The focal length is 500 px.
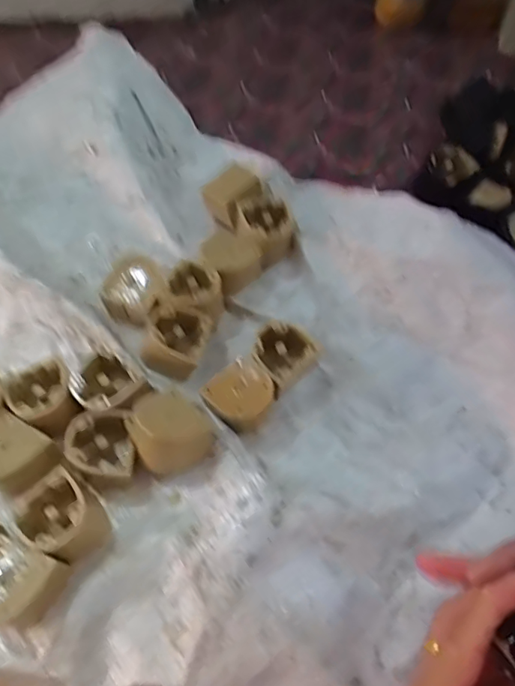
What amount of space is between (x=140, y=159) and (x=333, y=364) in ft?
0.97

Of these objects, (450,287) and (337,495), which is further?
(450,287)

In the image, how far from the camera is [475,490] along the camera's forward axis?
37.2cm

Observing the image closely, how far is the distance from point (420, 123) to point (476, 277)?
0.26 m

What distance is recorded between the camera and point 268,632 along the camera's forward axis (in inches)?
12.37

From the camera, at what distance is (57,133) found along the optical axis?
539 millimetres

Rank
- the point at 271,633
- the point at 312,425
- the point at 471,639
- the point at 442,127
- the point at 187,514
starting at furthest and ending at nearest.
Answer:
1. the point at 442,127
2. the point at 312,425
3. the point at 187,514
4. the point at 271,633
5. the point at 471,639

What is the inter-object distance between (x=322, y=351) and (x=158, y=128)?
1.047 ft

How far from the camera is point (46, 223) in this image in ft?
1.66

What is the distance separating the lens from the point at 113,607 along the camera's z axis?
33.4 centimetres

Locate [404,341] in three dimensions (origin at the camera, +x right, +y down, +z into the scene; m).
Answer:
(0.123, -0.001, 0.424)

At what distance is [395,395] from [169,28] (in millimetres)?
587

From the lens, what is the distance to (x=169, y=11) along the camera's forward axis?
2.240ft

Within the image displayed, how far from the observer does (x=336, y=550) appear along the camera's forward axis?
0.34m

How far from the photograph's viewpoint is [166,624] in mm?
323

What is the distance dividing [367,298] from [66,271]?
281mm

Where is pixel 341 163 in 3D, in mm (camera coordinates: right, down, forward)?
(94, -200, 562)

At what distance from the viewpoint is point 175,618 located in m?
0.32

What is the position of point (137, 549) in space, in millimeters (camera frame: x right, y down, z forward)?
(-82, 140, 343)

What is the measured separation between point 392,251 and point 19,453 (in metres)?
0.33

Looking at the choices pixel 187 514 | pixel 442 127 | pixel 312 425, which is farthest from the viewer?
pixel 442 127

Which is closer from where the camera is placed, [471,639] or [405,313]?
[471,639]

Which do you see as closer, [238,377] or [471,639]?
[471,639]
